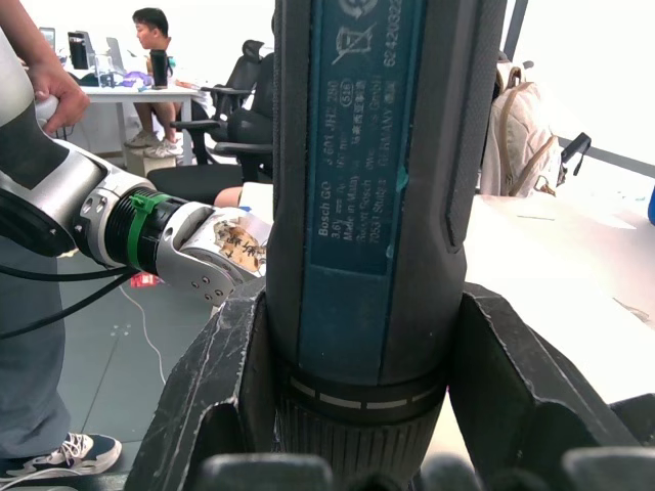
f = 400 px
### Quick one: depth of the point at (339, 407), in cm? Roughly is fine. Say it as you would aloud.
Seven centimetres.

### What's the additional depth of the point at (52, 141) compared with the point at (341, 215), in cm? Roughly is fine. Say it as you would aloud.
Nineteen centimetres.

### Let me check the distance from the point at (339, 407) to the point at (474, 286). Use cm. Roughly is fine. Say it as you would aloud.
Four centimetres.

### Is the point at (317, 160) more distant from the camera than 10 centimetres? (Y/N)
N.

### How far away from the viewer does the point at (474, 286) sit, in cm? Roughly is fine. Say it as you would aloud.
Eight centimetres.

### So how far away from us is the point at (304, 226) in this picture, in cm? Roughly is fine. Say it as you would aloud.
Six centimetres.

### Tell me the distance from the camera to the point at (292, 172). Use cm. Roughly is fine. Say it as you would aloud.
Six centimetres.

